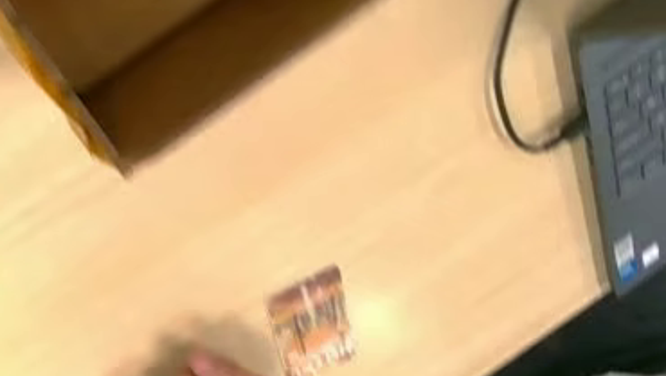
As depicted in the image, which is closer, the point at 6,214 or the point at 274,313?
the point at 6,214

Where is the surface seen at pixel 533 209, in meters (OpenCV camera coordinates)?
(0.137, 0.017, 0.580)

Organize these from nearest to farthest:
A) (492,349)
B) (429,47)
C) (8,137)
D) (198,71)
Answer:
(198,71) < (8,137) < (429,47) < (492,349)

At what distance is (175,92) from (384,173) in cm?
25.1

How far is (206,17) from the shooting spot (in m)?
0.29

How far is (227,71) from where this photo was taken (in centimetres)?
25.5

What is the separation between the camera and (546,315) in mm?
647

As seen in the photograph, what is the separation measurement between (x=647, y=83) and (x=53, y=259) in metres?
0.39

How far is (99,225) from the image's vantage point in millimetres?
399

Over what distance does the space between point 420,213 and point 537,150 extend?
88mm

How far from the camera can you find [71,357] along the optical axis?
424mm

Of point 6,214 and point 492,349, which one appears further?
point 492,349

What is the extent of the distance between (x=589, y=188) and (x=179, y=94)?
1.354ft

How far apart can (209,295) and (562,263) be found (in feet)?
0.97

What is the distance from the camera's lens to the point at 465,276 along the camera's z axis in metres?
0.58

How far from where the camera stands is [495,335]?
0.63 metres

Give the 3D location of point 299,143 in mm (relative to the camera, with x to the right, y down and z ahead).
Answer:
(-20, -25, 450)

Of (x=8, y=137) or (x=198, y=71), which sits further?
(x=8, y=137)

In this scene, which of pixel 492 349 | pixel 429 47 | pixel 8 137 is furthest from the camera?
pixel 492 349

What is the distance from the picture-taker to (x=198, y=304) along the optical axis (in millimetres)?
459

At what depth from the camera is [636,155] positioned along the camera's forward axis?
0.58 metres

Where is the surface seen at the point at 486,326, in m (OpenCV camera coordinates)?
(0.116, 0.107, 0.617)

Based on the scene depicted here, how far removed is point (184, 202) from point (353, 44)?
4.93 inches
